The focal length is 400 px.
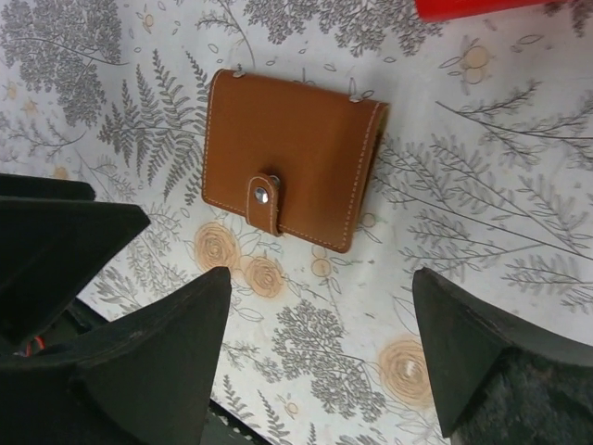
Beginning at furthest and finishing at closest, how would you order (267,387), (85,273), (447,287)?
(267,387)
(85,273)
(447,287)

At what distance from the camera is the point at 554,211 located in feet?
0.558

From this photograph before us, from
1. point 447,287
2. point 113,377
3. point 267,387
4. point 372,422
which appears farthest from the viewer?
point 267,387

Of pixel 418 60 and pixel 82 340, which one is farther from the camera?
pixel 418 60

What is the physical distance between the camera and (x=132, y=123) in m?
0.298

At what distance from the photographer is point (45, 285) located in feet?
0.583

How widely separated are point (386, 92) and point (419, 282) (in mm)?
105

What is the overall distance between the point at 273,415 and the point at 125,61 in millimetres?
268

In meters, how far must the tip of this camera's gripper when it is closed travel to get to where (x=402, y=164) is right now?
0.085

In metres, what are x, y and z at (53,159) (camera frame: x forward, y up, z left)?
(0.354, 0.053, 0.206)

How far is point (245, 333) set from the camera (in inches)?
10.82

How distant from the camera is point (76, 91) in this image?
324 mm

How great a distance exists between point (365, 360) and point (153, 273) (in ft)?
0.575

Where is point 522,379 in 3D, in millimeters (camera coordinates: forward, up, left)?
(66, -27, -39)

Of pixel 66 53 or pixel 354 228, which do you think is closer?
pixel 354 228

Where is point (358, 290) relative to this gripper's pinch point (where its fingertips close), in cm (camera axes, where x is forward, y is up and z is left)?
(7.7, -1.9, -2.6)

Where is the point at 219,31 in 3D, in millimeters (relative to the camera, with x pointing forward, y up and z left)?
(246, 116, 46)

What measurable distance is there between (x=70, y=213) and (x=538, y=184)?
208 millimetres

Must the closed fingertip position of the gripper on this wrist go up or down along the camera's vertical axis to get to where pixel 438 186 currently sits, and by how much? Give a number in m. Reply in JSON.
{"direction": "up", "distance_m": 0.038}

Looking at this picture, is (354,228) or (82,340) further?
(354,228)

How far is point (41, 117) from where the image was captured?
0.353m

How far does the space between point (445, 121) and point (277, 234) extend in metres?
0.107

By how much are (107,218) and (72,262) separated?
2.5 cm

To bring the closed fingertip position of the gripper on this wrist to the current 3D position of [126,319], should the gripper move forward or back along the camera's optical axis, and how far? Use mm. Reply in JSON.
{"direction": "back", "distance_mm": 51}

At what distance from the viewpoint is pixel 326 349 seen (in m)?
0.243

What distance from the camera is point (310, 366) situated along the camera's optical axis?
0.825 feet

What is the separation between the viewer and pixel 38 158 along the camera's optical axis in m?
0.365
